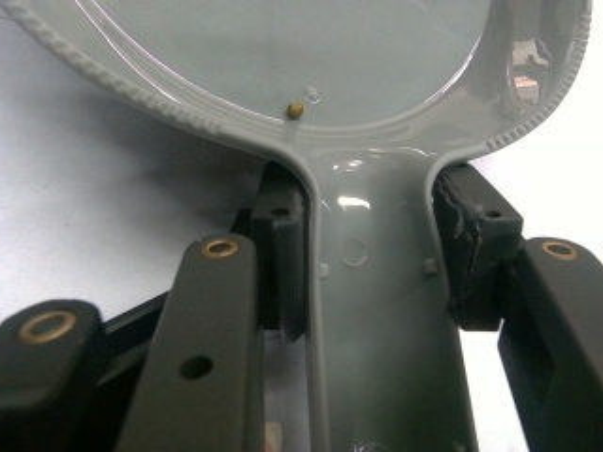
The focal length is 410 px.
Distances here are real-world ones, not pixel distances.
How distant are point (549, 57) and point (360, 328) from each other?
0.296 ft

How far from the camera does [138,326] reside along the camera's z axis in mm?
69

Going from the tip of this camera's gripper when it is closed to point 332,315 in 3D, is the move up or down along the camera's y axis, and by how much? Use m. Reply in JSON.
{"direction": "down", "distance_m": 0.022}

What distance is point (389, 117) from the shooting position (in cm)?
11.3

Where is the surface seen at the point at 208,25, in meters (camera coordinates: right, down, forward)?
(-0.023, -0.051, 0.106)

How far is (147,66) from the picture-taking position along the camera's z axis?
0.099m

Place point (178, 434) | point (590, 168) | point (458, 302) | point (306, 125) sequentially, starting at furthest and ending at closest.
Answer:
1. point (590, 168)
2. point (306, 125)
3. point (458, 302)
4. point (178, 434)

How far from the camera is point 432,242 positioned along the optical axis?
0.083m

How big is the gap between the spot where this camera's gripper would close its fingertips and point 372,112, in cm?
2.8

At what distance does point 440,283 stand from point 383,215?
18mm

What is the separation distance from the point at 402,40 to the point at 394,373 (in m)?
0.095

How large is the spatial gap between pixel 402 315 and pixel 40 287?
79mm

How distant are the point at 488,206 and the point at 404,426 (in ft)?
0.140

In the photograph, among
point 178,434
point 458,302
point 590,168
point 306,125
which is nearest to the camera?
point 178,434

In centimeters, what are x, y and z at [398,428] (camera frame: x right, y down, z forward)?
(1.7, 3.6, 7.0)

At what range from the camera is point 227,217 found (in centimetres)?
11.5

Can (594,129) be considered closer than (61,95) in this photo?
No

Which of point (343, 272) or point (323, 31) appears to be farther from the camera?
point (323, 31)

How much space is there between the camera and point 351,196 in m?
0.088

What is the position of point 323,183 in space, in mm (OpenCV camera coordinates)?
(5, -9, 89)

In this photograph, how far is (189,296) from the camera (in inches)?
2.44

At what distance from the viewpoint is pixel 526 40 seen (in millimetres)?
112

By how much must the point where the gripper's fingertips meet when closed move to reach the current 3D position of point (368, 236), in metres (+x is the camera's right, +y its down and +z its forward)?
(-0.001, 0.007, -0.022)

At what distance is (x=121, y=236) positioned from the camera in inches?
4.12

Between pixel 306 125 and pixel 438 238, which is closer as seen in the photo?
pixel 438 238

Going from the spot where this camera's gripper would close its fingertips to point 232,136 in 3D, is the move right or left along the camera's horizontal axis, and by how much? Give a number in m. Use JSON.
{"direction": "left", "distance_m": 0.028}

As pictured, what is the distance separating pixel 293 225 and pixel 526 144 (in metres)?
0.135
